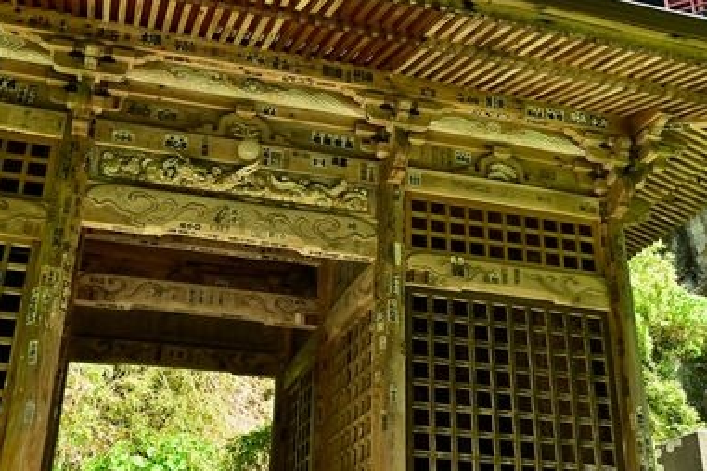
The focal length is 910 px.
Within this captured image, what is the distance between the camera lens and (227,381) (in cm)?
2088

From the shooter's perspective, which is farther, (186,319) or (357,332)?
(186,319)

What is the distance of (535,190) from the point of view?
30.0ft

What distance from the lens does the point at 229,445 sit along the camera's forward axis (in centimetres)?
1761

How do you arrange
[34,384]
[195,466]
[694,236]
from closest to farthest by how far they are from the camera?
[34,384] < [195,466] < [694,236]

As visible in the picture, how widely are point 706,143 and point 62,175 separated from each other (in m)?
6.62

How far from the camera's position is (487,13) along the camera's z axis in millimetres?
7446

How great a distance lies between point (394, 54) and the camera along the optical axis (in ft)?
27.0

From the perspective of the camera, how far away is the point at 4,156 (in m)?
7.94

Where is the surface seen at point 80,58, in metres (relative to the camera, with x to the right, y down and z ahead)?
(-2.37, -1.55, 7.92)

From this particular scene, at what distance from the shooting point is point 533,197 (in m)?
9.13

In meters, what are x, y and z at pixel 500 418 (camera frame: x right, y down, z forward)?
(1.35, 1.67, 8.51)

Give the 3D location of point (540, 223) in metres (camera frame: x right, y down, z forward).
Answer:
(1.91, -0.13, 9.24)

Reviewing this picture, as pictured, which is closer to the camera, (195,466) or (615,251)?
(615,251)

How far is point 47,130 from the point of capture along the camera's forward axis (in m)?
7.98

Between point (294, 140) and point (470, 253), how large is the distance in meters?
2.05

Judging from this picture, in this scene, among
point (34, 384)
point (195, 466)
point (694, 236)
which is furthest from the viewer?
point (694, 236)

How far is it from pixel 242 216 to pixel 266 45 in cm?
155

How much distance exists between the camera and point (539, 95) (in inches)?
348

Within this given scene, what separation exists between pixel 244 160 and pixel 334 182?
872 mm

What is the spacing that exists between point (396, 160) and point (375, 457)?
8.86 ft

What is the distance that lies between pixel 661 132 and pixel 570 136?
926mm

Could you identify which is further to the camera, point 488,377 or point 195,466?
point 195,466
